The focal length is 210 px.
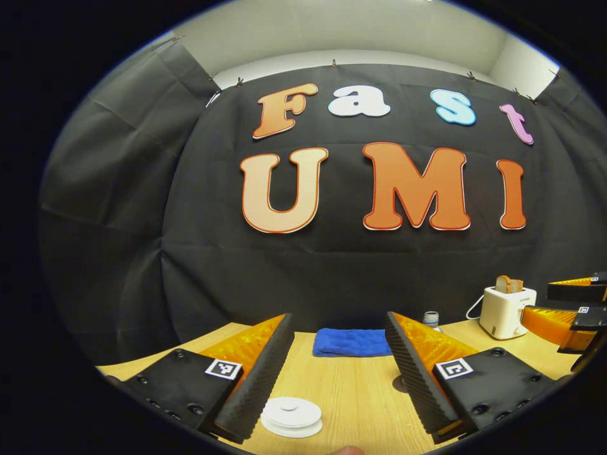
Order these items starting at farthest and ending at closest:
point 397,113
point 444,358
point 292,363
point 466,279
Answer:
point 397,113 → point 466,279 → point 292,363 → point 444,358

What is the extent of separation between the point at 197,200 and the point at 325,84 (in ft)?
2.496

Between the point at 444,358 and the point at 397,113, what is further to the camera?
the point at 397,113

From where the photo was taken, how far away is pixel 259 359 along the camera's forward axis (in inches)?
3.18

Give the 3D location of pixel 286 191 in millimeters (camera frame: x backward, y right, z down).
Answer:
(-672, -61, -136)

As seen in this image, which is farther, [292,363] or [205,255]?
[205,255]

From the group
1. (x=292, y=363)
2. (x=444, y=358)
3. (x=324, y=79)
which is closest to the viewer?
(x=444, y=358)

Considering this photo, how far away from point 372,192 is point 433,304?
467 mm

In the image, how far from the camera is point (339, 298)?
0.607 m

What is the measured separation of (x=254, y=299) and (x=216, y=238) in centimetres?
28.3

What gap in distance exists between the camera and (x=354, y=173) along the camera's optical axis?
0.608m

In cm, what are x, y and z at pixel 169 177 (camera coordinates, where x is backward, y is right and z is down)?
(-68.6, -57.2, -23.0)

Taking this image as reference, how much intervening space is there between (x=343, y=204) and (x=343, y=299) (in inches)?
13.57

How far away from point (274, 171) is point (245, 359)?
67.9cm

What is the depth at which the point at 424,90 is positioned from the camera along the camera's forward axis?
549 mm

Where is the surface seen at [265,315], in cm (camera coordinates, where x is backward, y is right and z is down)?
(-66.9, -15.1, 35.8)

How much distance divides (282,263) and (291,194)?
260 mm

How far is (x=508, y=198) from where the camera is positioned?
1.412ft

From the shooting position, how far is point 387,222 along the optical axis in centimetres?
56.5

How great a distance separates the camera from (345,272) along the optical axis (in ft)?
1.977

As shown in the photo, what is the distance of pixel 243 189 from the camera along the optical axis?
2.308ft

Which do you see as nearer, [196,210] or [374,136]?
[374,136]

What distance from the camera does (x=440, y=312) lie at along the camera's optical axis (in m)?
0.505
